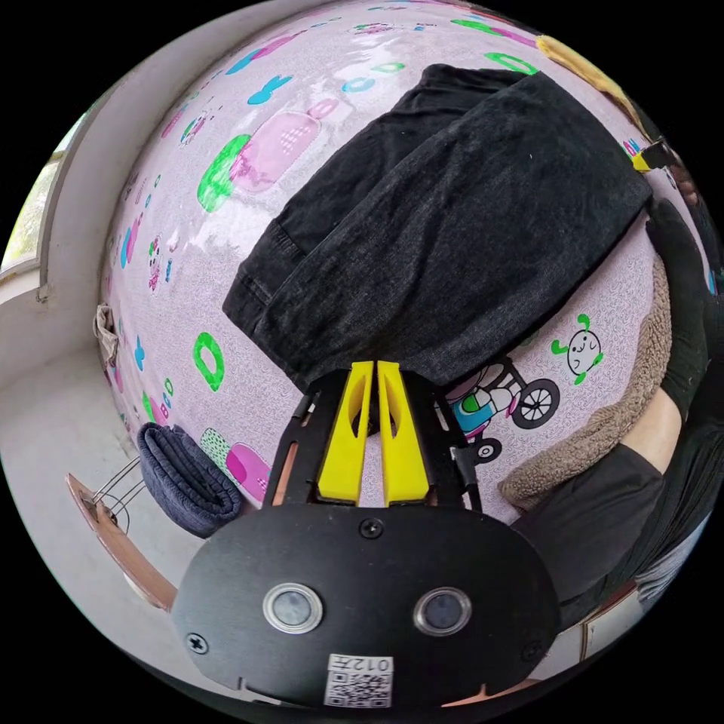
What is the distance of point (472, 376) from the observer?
17.7cm

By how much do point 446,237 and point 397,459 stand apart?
0.488 feet

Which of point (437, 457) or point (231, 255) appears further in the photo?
point (231, 255)

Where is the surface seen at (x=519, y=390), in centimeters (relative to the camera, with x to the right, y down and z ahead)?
(14.8, 2.2, 16.9)

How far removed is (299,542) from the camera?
0.139 ft

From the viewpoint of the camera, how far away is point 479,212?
117 mm

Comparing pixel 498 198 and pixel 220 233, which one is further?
pixel 220 233

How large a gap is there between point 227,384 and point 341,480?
0.291 m

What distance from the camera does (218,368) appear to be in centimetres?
27.7

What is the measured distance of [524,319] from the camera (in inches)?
5.17

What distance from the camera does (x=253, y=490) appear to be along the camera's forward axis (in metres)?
0.345

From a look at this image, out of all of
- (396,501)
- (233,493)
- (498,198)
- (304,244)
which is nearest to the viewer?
(396,501)

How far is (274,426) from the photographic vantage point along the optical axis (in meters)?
0.266

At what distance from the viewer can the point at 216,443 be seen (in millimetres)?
341

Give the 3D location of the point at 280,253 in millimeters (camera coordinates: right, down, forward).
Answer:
(-77, -105, 170)

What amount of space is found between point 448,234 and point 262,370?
9.55 inches

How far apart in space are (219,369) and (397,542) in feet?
1.077

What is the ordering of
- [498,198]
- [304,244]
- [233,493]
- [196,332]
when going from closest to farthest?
[498,198] < [304,244] < [196,332] < [233,493]

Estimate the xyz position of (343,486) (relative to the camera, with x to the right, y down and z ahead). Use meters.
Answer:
(-0.007, 0.039, 0.063)

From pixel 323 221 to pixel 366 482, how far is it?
288mm

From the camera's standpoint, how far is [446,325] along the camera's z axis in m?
0.155

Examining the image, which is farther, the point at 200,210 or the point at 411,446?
the point at 200,210

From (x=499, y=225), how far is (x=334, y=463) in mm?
183
